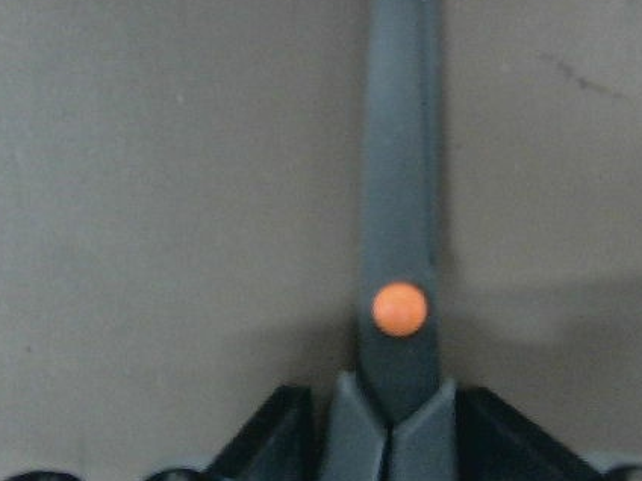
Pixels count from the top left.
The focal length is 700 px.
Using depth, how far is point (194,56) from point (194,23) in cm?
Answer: 0.6 cm
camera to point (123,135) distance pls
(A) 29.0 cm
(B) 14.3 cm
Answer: B
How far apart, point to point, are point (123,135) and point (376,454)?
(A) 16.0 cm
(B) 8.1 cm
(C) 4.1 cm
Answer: B
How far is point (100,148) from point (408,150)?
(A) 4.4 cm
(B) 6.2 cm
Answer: B
